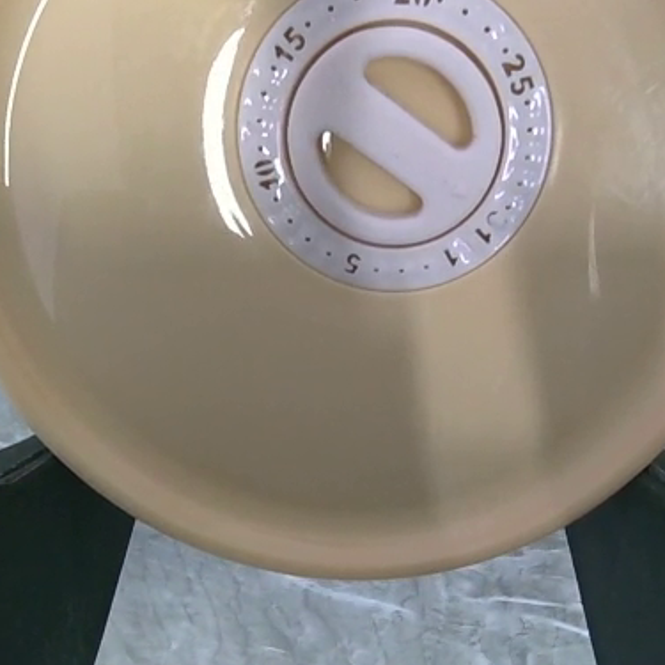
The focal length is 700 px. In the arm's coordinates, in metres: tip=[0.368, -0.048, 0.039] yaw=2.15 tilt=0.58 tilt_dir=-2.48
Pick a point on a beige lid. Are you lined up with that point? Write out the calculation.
Beige lid: pixel (352, 219)
Spot straight below the gripper: (351, 413)
Error right in the image ≈ 0.004 m
Error up in the image ≈ 0.049 m
Image right, in the arm's axes = (cos(yaw), sin(yaw)) = (cos(2.15), sin(2.15)) = (-0.547, 0.837)
Image up, in the arm's axes = (-sin(yaw), cos(yaw)) = (-0.837, -0.547)
Move = error right * image right + error up * image up = 0.004 * (-0.547, 0.837) + 0.049 * (-0.837, -0.547) = (-0.043, -0.023) m
New position = tip + move = (0.368, -0.048) + (-0.043, -0.023) = (0.325, -0.071) m
Distance to move = sqrt((-0.043)^2 + (-0.023)^2) = 0.049 m
Lined up (within 0.02 m)? 0.049 >= 0.02, so no
